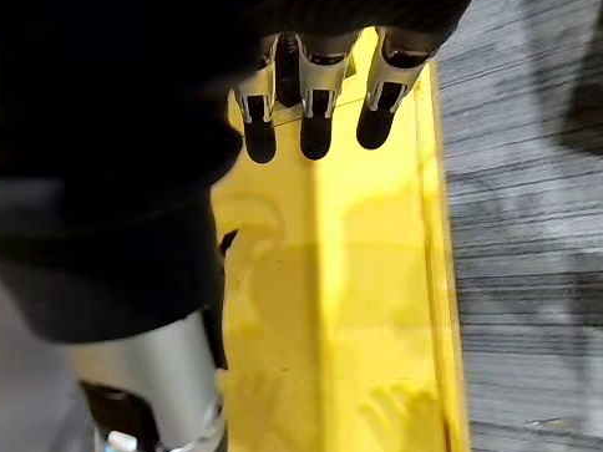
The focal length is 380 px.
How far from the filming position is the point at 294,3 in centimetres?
6.3

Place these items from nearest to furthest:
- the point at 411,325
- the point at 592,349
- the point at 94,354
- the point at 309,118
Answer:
the point at 94,354 < the point at 309,118 < the point at 411,325 < the point at 592,349

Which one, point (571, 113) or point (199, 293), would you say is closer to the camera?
point (199, 293)

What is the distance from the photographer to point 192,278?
0.062m

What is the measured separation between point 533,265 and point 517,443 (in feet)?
0.783

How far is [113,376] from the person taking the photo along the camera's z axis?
0.063 metres

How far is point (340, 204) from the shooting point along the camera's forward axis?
39.1 centimetres

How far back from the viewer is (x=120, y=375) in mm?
63

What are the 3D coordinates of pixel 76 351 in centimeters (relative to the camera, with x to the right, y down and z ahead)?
(-3.6, 2.0, 6.0)

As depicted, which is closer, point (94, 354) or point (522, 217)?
point (94, 354)

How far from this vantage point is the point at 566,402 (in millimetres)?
481

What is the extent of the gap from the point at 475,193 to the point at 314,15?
53.1 cm

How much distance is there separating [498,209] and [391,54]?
1.584 feet

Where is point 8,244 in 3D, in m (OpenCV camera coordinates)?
(-0.038, 0.002, 0.048)

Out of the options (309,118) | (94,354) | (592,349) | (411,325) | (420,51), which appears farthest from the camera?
(592,349)

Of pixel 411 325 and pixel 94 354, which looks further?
pixel 411 325

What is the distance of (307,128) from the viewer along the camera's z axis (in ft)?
0.564

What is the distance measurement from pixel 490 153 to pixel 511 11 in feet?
0.651

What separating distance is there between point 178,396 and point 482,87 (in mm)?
588

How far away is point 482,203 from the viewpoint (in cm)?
53.2

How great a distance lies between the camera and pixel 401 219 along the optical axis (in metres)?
0.358

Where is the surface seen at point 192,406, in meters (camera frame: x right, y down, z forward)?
(-0.021, 0.035, 0.073)

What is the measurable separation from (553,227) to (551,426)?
255 millimetres
